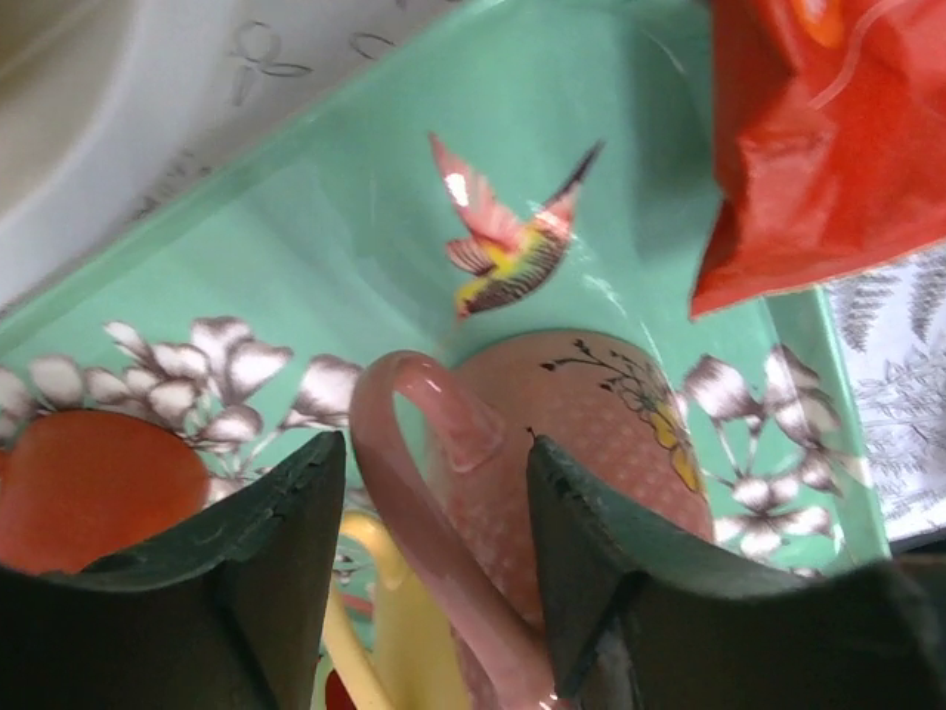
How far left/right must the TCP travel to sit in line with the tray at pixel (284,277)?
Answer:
4.0 cm to the left
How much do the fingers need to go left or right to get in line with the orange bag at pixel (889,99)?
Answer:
8.5 cm to the right
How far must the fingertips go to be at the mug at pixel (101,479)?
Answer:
11.0 cm
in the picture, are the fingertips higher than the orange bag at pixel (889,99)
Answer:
no
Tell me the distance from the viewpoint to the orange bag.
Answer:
11.7 cm
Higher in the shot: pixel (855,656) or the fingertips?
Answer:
the fingertips
